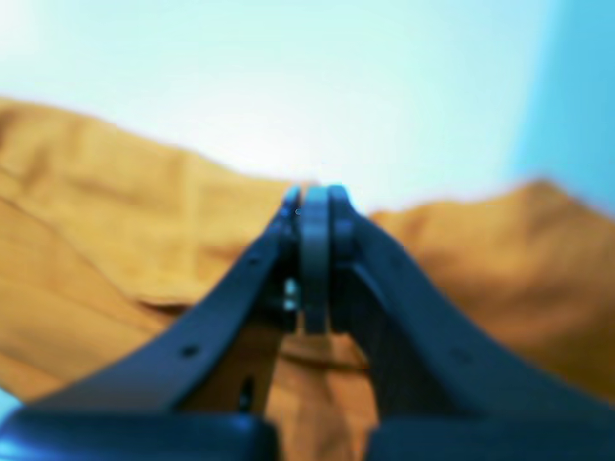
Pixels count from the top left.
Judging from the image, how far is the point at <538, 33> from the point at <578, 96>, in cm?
About 3.4 centimeters.
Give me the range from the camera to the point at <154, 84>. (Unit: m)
About 0.212 meters.
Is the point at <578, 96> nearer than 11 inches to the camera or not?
Yes.
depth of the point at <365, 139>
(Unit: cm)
About 16.8 centimeters.
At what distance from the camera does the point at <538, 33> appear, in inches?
About 5.9 inches.
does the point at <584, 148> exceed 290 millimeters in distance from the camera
No.
